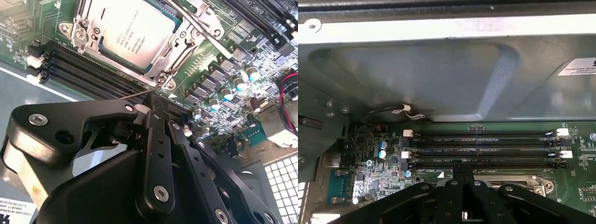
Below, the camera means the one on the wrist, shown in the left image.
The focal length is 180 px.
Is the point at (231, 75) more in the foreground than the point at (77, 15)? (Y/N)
N
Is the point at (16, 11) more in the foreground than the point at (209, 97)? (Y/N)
Y
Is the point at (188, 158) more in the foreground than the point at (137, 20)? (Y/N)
Y
